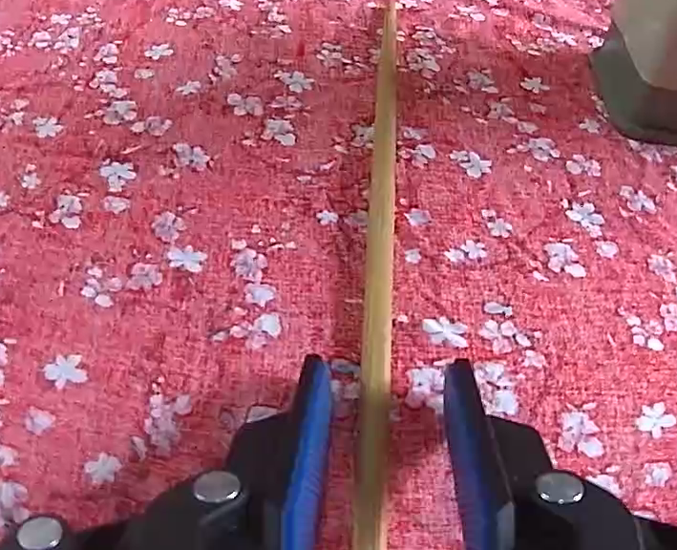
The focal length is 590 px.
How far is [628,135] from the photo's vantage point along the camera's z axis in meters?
0.195

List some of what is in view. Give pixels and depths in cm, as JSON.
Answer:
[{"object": "chopstick", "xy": [378, 378], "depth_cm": 13.3}, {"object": "floral tablecloth", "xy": [9, 235], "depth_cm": 15.5}]

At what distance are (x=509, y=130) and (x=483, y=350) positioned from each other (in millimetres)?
88

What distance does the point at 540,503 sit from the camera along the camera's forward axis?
74mm

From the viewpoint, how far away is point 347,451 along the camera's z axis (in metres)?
0.127

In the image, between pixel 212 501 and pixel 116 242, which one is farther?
pixel 116 242

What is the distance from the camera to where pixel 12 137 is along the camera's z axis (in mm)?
180

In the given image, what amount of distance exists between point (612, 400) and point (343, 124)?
119mm

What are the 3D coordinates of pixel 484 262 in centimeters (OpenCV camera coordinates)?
(4.0, -0.3, 15.8)

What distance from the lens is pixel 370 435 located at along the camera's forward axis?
126 mm

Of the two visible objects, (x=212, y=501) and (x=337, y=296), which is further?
(x=337, y=296)

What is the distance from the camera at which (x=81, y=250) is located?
0.154 meters

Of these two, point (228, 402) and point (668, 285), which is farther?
point (668, 285)

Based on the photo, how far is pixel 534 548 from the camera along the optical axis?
7.0 cm

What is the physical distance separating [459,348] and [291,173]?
73mm

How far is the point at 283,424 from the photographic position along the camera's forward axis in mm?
98

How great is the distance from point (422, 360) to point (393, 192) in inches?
2.12

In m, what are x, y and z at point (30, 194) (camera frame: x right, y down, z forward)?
(-0.097, -0.024, 0.165)
